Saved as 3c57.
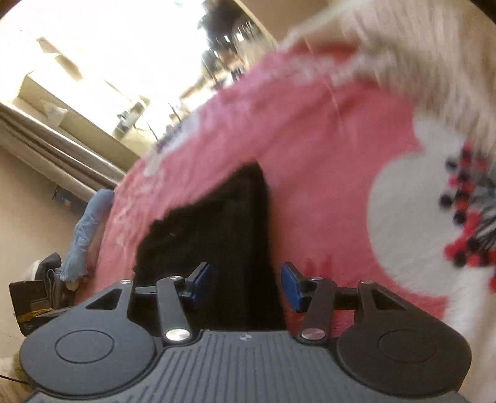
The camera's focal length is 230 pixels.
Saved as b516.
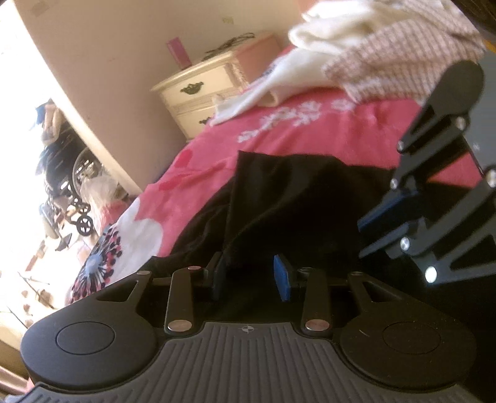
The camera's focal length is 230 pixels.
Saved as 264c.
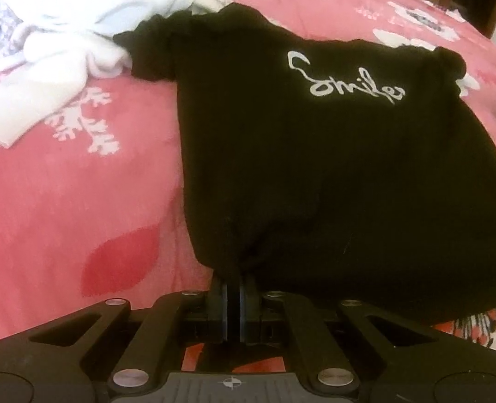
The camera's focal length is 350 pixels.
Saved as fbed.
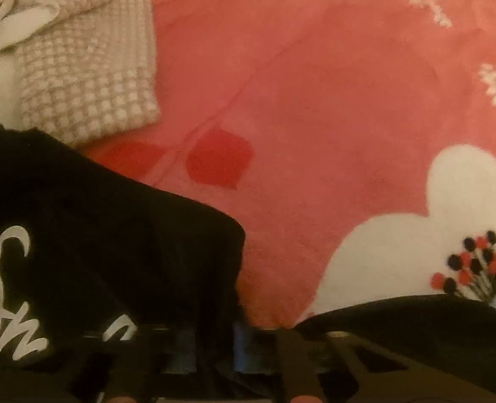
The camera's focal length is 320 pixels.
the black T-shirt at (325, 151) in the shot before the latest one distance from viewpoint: 27 centimeters
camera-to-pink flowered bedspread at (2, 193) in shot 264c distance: 21 centimeters
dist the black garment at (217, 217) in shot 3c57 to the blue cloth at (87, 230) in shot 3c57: 47 centimeters
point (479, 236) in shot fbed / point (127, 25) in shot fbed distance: 33 centimeters
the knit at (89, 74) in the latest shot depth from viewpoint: 21 centimeters
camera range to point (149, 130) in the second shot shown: 107 centimeters
